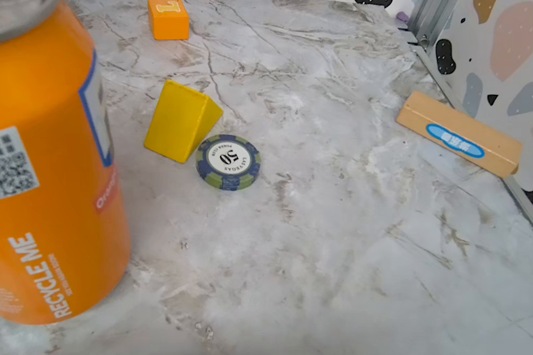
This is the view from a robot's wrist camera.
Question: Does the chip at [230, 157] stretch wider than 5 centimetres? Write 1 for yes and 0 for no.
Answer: 0

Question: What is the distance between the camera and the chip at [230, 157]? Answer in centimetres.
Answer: 22.6 centimetres

